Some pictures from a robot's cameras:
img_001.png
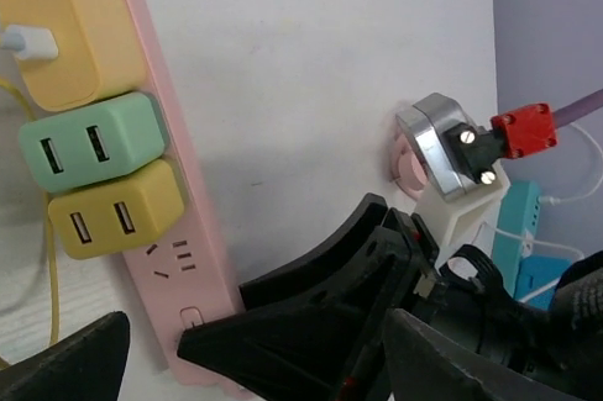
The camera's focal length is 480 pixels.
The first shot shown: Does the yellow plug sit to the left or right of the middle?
Left
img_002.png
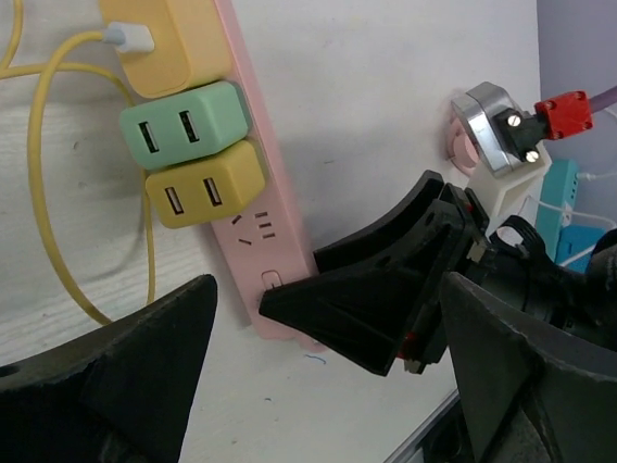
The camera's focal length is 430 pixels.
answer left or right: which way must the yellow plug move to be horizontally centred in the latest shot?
Right
